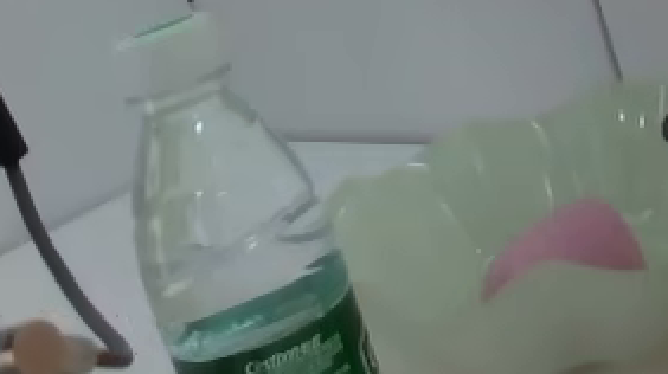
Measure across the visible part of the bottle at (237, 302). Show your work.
Actual size ~ 5.6 cm
Edge pixels: (162, 329), (341, 265)
Size in pixels = sqrt((341 - 162)**2 + (329 - 265)**2) = 190 px
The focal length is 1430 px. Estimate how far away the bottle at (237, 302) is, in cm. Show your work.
Distance from the camera = focal length * actual size / size in pixels = 1430 * 5.6 / 190 = 42.1 cm
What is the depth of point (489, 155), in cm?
66.1
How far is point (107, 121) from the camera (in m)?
1.005
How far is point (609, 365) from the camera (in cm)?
52.1
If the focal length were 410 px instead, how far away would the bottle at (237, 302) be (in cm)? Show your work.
Distance from the camera = focal length * actual size / size in pixels = 410 * 5.6 / 190 = 12.1 cm
